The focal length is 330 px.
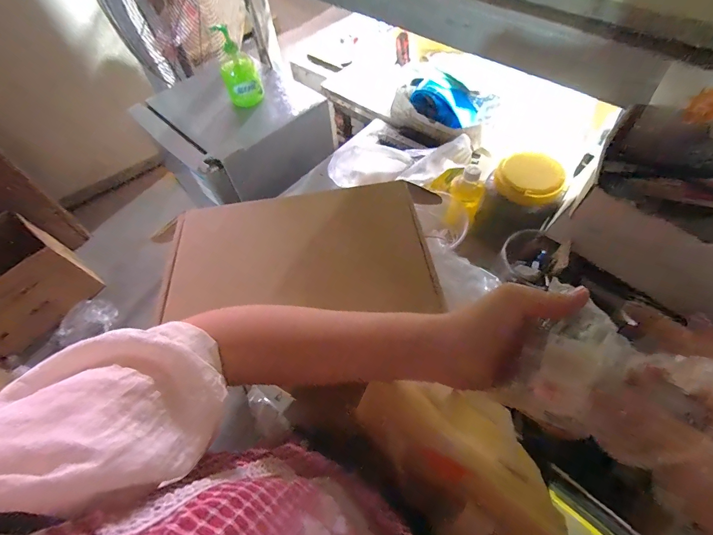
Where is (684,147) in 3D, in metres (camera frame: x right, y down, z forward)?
(0.403, -0.147, 0.405)

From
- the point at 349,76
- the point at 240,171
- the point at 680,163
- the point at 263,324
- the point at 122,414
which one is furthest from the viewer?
the point at 349,76

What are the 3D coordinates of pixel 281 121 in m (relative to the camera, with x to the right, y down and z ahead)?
(-0.195, -0.378, 0.848)

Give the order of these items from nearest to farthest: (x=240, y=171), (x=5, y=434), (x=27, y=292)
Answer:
1. (x=5, y=434)
2. (x=240, y=171)
3. (x=27, y=292)

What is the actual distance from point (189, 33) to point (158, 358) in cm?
119.9

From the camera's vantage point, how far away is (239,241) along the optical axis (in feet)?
1.724

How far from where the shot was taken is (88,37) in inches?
50.60

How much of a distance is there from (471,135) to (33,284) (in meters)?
1.696

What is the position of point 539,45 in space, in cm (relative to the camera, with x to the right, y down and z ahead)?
(26.5, -32.1, 47.6)

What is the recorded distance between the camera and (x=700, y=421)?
0.619 feet

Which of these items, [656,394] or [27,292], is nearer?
[656,394]

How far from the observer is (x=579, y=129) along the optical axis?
697 millimetres

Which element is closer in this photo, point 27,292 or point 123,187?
point 27,292

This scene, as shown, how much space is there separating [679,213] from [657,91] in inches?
6.11

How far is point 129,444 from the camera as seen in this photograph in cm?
18.9

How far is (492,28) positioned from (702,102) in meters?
0.288

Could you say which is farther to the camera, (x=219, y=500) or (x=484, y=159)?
(x=484, y=159)

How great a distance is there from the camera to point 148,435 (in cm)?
20.5

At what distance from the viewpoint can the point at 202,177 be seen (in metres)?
0.720

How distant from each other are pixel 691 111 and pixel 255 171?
746mm

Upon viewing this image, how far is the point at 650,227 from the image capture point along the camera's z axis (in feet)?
1.454

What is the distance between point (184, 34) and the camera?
40.66 inches

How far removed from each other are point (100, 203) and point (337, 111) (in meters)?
1.524
